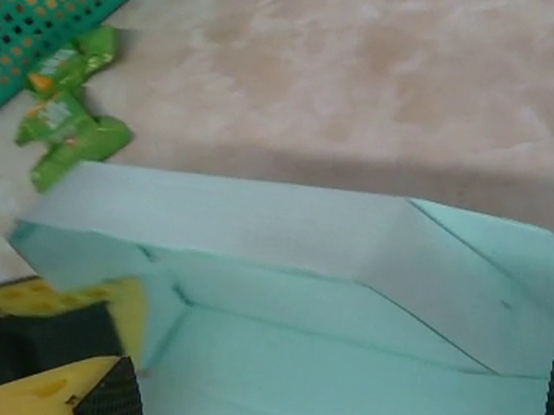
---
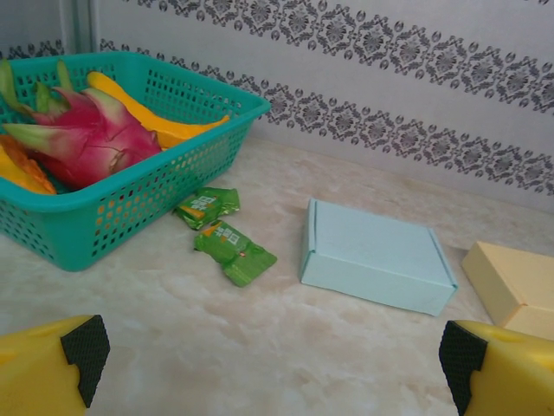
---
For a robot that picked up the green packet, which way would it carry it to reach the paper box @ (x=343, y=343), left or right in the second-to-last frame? Right
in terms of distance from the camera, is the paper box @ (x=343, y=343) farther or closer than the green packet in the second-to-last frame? Closer
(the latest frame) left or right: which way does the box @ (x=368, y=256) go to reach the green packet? Left
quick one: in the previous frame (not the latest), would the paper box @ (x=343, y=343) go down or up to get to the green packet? Up
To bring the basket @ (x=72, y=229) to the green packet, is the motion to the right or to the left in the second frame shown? Right
